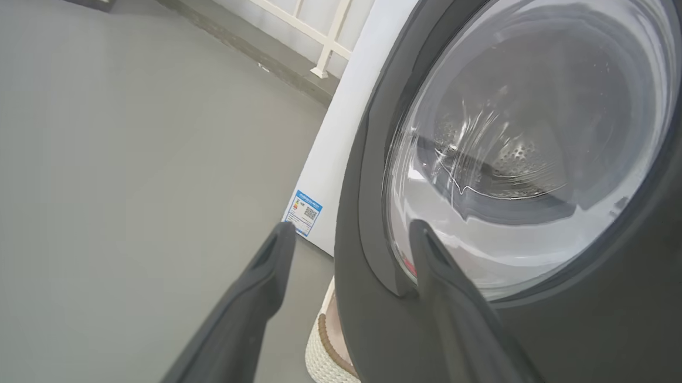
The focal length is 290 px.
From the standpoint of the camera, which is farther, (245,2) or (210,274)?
(245,2)

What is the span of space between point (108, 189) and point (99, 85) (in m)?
0.41

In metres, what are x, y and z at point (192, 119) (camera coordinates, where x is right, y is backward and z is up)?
(-0.451, -0.870, 0.220)

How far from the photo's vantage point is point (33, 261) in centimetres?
47.1

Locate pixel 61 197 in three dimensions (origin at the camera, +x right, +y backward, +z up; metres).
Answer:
(-0.554, -0.562, -0.013)

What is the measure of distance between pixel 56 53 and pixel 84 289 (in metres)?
0.79

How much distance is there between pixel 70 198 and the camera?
22.41 inches

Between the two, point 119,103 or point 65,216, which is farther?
point 119,103

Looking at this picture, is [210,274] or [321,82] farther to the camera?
[321,82]

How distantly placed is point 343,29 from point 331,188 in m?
0.79

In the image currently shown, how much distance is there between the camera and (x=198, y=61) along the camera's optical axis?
1.08 metres

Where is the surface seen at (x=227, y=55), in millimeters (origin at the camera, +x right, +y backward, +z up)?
(-482, -1199, 579)

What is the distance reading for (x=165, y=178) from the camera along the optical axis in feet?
2.27

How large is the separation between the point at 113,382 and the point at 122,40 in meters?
1.11

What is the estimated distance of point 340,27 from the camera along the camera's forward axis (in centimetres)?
108.0

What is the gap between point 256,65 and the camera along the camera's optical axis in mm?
1225

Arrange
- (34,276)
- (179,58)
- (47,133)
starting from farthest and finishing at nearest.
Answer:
(179,58) → (47,133) → (34,276)

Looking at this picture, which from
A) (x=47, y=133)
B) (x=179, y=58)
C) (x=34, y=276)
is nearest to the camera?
(x=34, y=276)

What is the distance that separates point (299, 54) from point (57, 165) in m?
0.95

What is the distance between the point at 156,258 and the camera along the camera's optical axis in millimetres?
560

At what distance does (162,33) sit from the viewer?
1140 mm

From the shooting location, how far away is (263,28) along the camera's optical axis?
48.41 inches

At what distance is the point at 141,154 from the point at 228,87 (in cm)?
45.1
